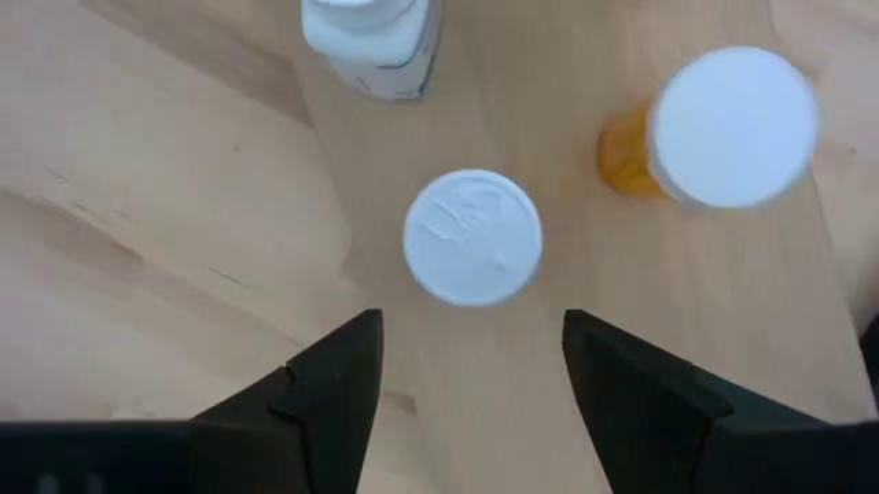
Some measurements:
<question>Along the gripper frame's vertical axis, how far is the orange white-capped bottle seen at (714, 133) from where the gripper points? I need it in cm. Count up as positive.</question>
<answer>4.3</answer>
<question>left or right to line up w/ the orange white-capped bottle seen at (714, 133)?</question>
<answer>right</answer>
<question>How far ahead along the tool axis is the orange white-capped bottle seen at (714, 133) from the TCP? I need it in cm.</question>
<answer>3.4</answer>
